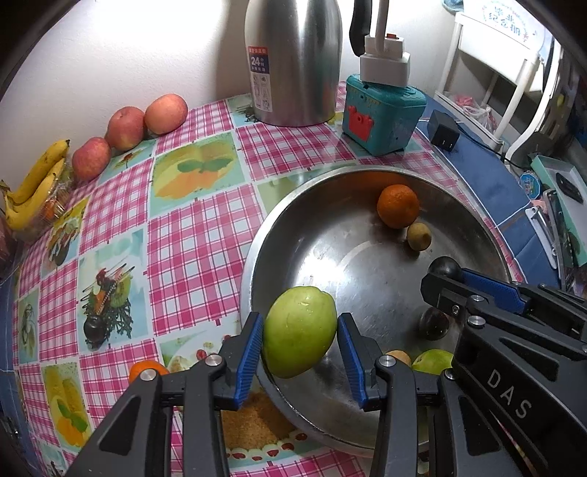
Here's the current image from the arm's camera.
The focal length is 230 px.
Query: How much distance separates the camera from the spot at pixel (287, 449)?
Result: around 120 millimeters
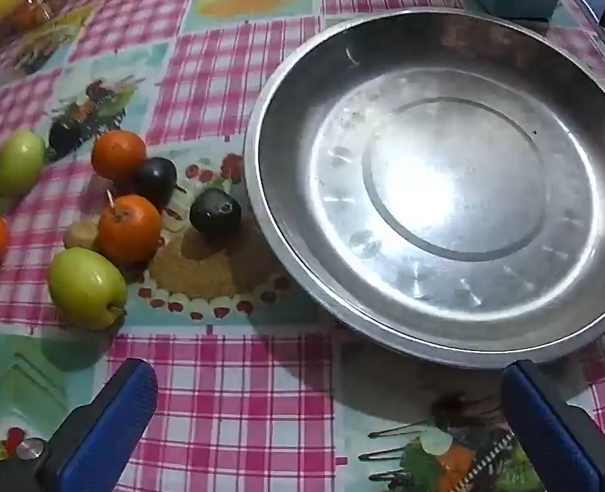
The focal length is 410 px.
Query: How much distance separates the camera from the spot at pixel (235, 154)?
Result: around 243 millimeters
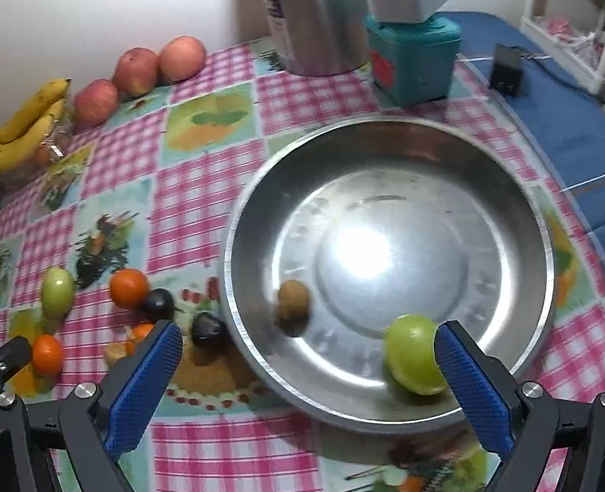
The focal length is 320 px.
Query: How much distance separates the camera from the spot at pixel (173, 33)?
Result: around 389 millimeters
